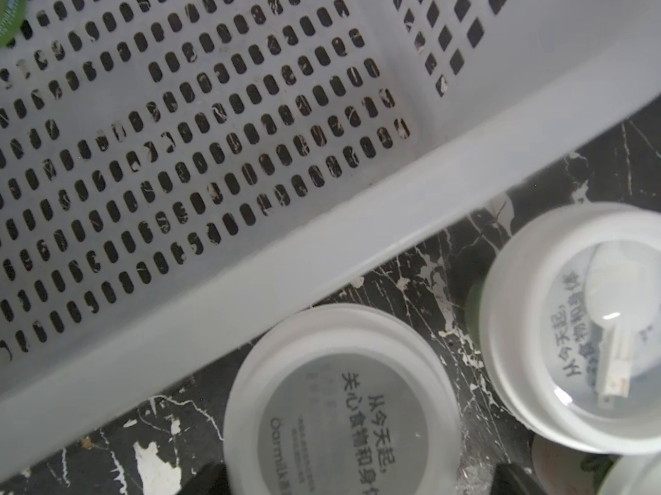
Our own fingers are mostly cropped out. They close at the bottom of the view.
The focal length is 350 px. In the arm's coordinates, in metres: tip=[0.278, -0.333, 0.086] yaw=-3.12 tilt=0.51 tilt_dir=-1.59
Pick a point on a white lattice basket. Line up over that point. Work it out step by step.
White lattice basket: pixel (201, 150)
Going straight down, the gripper lands at: (360, 401)
Gap right in the picture ≈ -0.076 m
Gap up in the picture ≈ 0.116 m
Picture right, in the arm's axes = (cos(yaw), sin(yaw)) = (cos(-3.12), sin(-3.12)) = (-1.000, -0.022)
Picture up, in the arm's axes = (-sin(yaw), cos(yaw)) = (0.022, -1.000)
Move = gap right · picture right + gap up · picture up = -0.076 · (-1.000, -0.022) + 0.116 · (0.022, -1.000) = (0.079, -0.114) m
Target = tip + move = (0.278, -0.333) + (0.079, -0.114) = (0.357, -0.447) m
Length of the move = √(0.079² + (-0.114)²) = 0.139 m
Lined up to begin with (within 0.02 m)? 0.139 ≥ 0.02, so no
